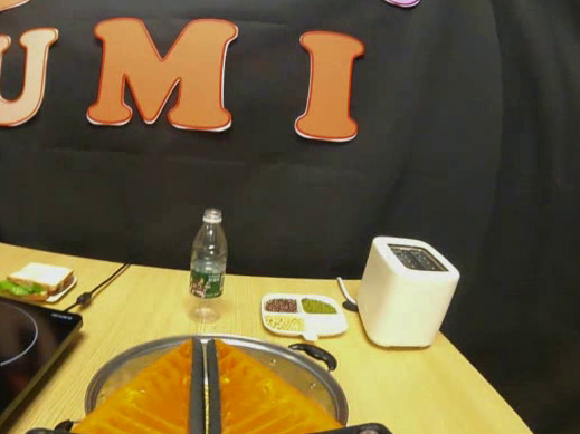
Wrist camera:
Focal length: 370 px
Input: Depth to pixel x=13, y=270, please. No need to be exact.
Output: Roughly 0.61 meters from the viewpoint.
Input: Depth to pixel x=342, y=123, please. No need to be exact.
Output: Somewhere near 0.86 meters.
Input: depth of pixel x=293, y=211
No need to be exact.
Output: Estimated at 0.90 meters.
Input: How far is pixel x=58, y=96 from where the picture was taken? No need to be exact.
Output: Maybe 0.72 meters.
